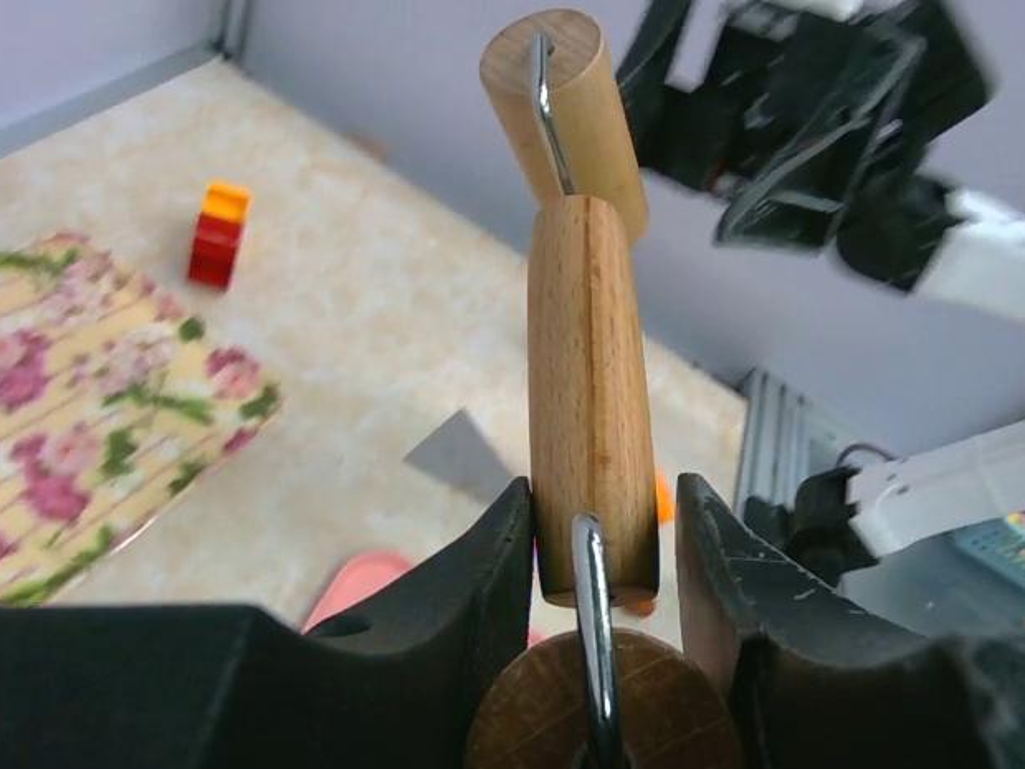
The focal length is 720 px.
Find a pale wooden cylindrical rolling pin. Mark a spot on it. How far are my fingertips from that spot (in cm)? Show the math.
Where the fingertips would meet: pixel (610, 489), depth ≈ 14.9 cm
Pale wooden cylindrical rolling pin: pixel (591, 417), depth ≈ 13.5 cm
Ahead = object depth - fingertip depth = 13.5 - 14.9 = -1.4 cm
Right of the fingertips ≈ -0.4 cm
Down from the fingertips ≈ -1.5 cm
Straight-line distance = sqrt(ahead^2 + right^2 + down^2) = sqrt((-1.4)^2 + (-0.4)^2 + (-1.5)^2) = 2.1 cm
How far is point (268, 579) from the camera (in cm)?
47.8
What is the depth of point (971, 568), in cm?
92.6
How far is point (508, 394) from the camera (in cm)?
68.6
